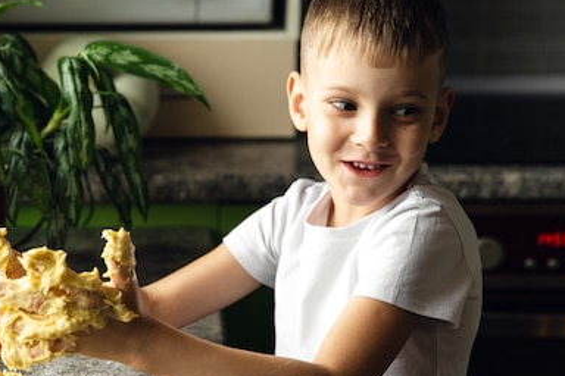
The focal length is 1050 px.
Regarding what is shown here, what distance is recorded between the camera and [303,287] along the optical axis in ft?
4.04

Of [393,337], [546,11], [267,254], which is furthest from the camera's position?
[546,11]

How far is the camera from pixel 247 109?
6.88ft

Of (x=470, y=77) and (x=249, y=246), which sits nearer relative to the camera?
(x=249, y=246)

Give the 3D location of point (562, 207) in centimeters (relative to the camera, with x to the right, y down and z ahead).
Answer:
(48, 3, 183)

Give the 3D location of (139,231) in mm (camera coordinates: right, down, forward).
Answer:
(-244, 74, 1772)

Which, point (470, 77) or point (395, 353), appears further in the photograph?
point (470, 77)

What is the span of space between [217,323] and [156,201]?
1.63 ft

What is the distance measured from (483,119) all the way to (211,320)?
3.44 feet

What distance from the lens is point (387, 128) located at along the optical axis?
111cm

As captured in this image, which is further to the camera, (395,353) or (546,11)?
(546,11)

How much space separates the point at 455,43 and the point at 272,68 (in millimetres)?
586

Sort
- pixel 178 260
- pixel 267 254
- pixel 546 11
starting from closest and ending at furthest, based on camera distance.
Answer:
1. pixel 267 254
2. pixel 178 260
3. pixel 546 11

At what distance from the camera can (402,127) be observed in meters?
1.12

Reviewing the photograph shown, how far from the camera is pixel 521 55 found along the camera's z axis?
250 cm

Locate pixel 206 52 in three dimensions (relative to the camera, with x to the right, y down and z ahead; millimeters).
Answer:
(-149, -268, 2066)

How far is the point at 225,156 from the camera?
6.48 feet

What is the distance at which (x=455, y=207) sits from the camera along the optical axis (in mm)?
1176

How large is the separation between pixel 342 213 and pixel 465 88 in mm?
1326

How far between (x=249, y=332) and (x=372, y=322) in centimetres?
80

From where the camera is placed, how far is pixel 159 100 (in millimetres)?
2068

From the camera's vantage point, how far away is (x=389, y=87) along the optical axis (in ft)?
3.61

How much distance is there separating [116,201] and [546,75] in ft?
4.68
